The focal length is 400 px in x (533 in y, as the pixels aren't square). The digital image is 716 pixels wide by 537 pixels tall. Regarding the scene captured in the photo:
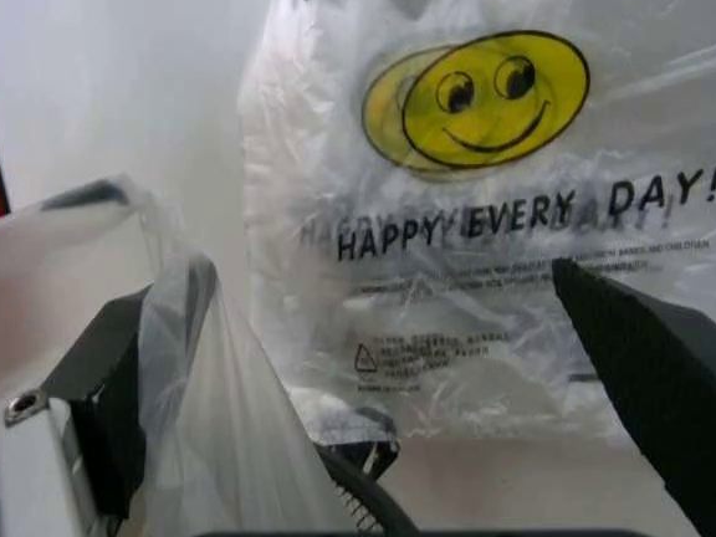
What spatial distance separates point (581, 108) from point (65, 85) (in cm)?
59.9

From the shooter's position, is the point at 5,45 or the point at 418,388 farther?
the point at 5,45

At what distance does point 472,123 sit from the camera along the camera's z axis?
0.255 m

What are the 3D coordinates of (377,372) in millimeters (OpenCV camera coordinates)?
(13, 54, 283)

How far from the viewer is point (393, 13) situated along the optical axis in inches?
9.99

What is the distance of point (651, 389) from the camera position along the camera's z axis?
86mm

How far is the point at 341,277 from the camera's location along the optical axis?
0.283 meters

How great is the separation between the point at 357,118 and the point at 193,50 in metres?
0.222

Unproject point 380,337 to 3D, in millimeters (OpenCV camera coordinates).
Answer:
(15, 35, 279)

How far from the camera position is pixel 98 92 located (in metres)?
0.481

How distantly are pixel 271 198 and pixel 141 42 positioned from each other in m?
0.255

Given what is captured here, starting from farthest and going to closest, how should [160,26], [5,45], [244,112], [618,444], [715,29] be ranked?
[5,45]
[160,26]
[244,112]
[618,444]
[715,29]

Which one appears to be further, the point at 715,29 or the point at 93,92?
the point at 93,92

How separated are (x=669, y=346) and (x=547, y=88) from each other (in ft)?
0.626

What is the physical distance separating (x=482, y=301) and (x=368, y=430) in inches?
4.11

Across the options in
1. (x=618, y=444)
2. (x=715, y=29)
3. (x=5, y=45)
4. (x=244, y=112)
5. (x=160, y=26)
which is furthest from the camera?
(x=5, y=45)

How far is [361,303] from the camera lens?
0.920 feet

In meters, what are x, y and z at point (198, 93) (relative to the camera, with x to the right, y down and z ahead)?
(-0.161, -0.132, 0.398)

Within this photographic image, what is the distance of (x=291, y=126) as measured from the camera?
28.4 cm

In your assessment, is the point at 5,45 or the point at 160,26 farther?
the point at 5,45

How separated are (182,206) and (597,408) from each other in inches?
16.27

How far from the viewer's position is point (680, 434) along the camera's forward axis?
80mm

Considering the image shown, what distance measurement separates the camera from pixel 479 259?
26.0 cm
